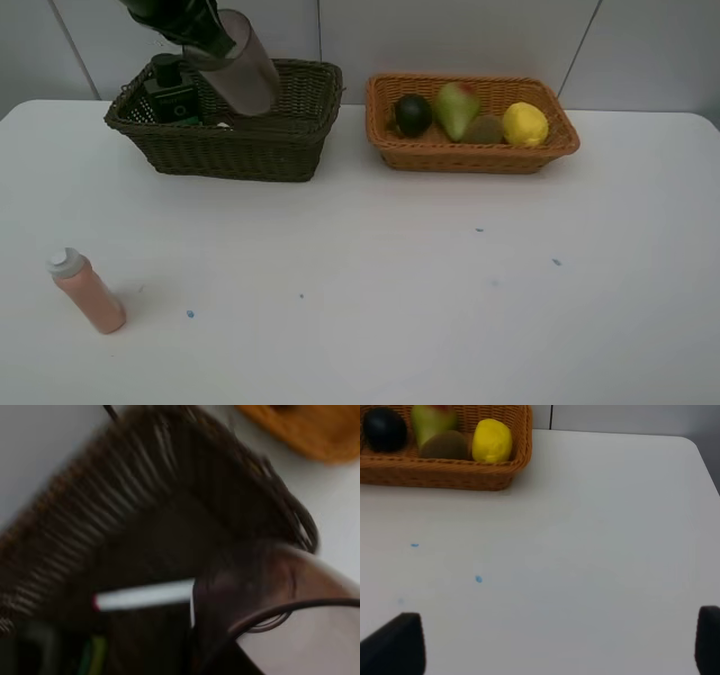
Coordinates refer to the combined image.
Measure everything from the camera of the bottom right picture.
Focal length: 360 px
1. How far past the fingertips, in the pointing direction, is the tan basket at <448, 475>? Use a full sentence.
To be level with the tan basket at <448, 475>, the gripper must still advance 40.0 centimetres.
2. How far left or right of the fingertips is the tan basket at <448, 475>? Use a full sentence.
Measured sideways from the fingers, the position of the tan basket at <448, 475> is 14.1 centimetres to the left.
